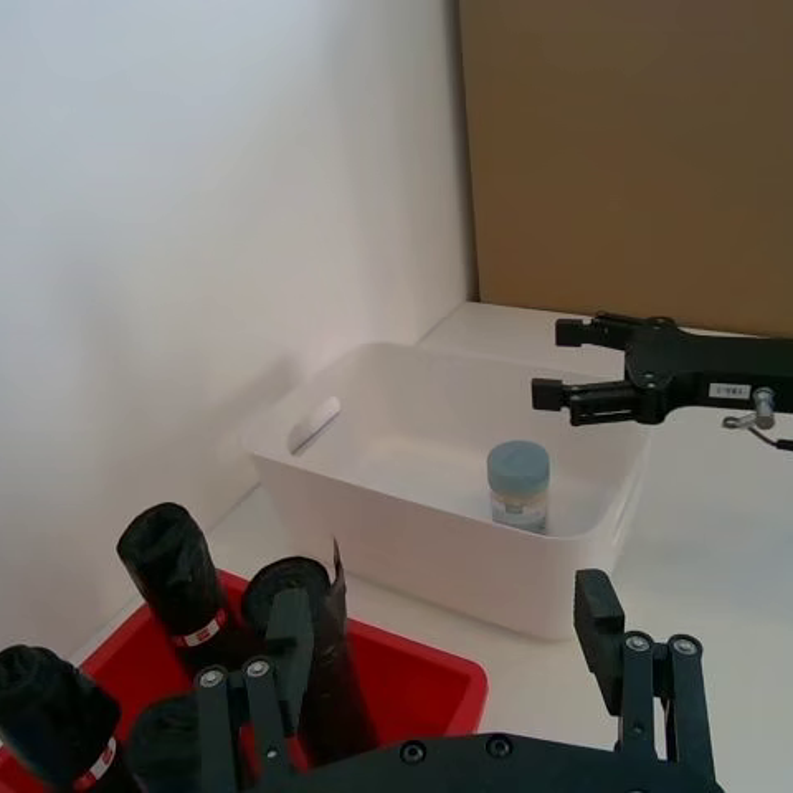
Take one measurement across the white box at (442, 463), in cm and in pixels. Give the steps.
True span ~ 21.7 cm
Endpoints: (400, 588), (479, 357)
Span in the image = sqrt((479 - 400)**2 + (588 - 357)**2) = 244 px
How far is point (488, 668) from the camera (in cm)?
44.9
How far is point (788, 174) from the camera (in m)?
0.686
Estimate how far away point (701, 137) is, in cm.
71.1
